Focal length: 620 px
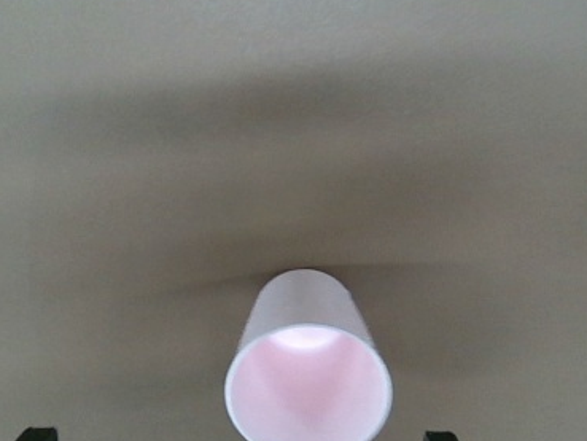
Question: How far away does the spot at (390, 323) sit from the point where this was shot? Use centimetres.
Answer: 37 cm

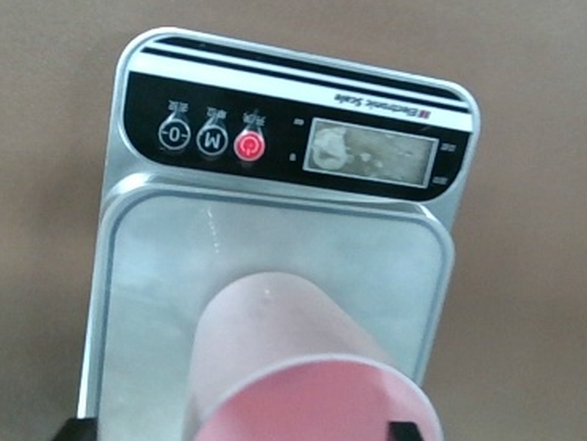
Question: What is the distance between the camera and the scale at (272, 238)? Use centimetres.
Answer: 24 cm

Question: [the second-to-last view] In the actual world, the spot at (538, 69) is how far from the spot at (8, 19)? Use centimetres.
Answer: 27 cm

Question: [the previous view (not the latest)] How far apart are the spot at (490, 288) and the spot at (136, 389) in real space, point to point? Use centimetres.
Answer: 22 cm

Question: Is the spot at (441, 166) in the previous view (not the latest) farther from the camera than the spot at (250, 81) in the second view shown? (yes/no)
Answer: yes

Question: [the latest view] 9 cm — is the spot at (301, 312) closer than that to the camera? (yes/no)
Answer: no

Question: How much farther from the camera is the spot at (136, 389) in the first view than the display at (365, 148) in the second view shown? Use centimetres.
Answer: 13 cm

